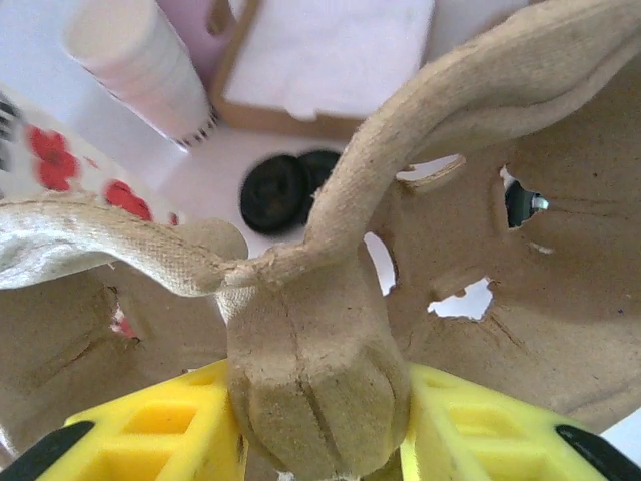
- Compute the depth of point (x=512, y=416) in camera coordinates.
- 6.7cm
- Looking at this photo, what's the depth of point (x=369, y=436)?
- 7.4cm
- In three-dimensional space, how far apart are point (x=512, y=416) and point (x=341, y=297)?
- 3.6cm
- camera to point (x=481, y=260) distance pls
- 12.4cm
